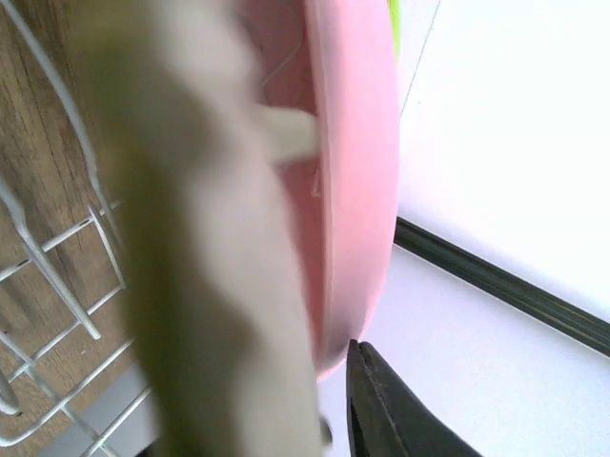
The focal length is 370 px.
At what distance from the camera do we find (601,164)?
402 millimetres

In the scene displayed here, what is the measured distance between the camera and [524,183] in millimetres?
456

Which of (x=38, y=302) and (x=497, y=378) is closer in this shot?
(x=38, y=302)

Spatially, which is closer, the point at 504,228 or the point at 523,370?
the point at 523,370

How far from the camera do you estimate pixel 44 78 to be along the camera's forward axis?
0.156 metres

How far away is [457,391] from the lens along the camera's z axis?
42.3cm

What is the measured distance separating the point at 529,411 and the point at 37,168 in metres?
0.515

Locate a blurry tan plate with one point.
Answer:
[211,239]

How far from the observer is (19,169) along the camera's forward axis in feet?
0.539

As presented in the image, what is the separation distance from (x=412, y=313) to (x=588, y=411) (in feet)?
0.735

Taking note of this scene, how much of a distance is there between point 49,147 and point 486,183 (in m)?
0.473

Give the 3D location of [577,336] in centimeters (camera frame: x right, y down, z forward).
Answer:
(37.0, 14.6, 49.7)

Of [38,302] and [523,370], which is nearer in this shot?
[38,302]

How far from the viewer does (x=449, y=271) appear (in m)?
0.550

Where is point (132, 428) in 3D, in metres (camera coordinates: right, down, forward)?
(-0.160, 0.188, 0.345)

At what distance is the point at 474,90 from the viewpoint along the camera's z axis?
428mm

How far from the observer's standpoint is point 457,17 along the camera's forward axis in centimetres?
39.6

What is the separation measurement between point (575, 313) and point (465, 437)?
24.9 centimetres
